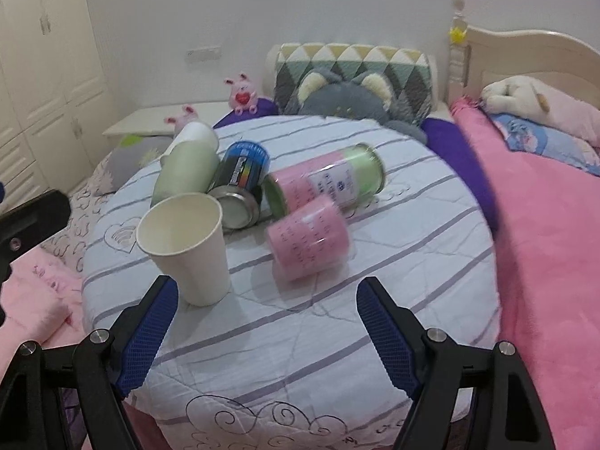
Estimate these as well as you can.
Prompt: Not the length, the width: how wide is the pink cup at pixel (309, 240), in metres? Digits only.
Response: 0.067

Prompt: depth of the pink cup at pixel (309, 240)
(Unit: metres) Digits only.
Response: 0.227

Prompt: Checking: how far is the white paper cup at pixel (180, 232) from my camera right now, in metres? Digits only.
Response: 0.235

